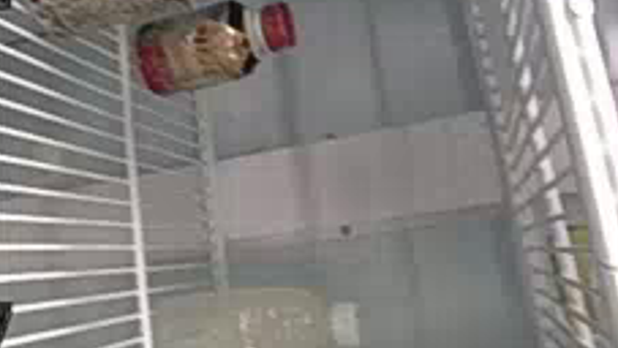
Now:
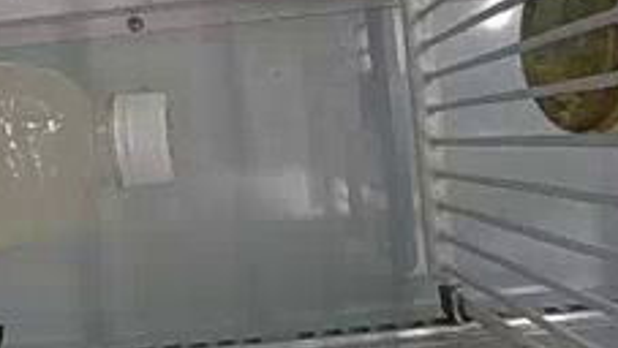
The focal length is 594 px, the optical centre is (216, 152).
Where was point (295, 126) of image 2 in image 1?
[454, 295]
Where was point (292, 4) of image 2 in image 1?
[445, 216]
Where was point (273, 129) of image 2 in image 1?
[439, 296]
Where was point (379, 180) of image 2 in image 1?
[518, 333]
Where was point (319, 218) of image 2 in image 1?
out of view
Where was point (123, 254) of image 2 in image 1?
out of view
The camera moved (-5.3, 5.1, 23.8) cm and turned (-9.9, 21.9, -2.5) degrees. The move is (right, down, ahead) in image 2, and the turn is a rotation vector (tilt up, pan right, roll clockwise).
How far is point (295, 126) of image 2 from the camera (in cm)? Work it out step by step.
Same point in image 1: (454, 295)
Lens distortion: small
Without the rotation = (454, 295) rotated by (9.9, -21.9, 2.5) degrees = (209, 187)
Disparity in x = 209 − 295 = -86 px
Pixels from centre = 209 − 216 = -7 px
Depth = (focal length × move right − pixels from centre × move ahead) / disparity = (594 × (-5.3) − (-7) × 23.8) / (-86) = (-3148.2 − (-166.6)) / (-86) = -2981.6 / (-86) = 34.7 cm
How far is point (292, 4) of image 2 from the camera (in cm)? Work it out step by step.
Same point in image 1: (445, 216)
Lens distortion: small
Without the rotation = (445, 216) rotated by (9.9, -21.9, 2.5) degrees = (206, 115)
Disparity in y = 115 − 4 = 111 px
Pixels from centre = 115 − 152 = -37 px
Depth = (focal length × move down − pixels from centre × move ahead) / disparity = (594 × 5.1 − (-37) × 23.8) / 111 = (3029.4 − (-880.6)) / 111 = 3910 / 111 = 35.2 cm
